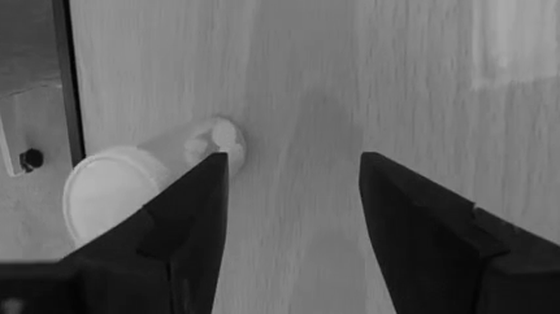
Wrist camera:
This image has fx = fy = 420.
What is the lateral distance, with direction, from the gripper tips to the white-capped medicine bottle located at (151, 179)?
32 millimeters to the left
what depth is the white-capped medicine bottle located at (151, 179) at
87 millimeters
